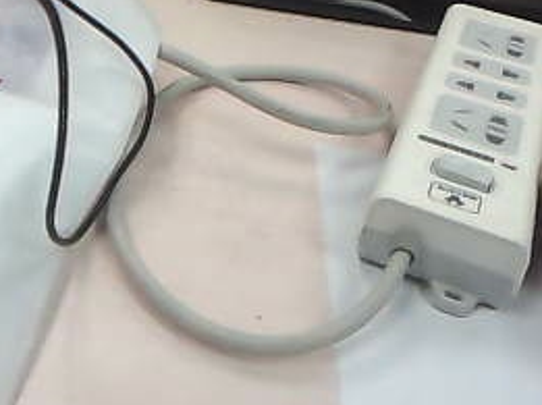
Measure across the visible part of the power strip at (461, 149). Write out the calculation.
True span ≈ 5.4 cm
Opposite edges: (400, 130), (540, 174)
Span in pixels = √((540 - 400)² + (174 - 130)²) = 147 px
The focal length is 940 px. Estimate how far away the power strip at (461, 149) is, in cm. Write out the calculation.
Distance = focal length × true span / span in pixels = 940 × 5.4 / 147 = 34.5 cm
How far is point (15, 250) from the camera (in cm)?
31.0
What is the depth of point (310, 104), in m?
0.453
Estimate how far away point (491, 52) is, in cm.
44.3
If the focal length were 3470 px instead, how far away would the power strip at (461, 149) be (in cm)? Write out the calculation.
Distance = focal length × true span / span in pixels = 3470 × 5.4 / 147 = 127.5 cm
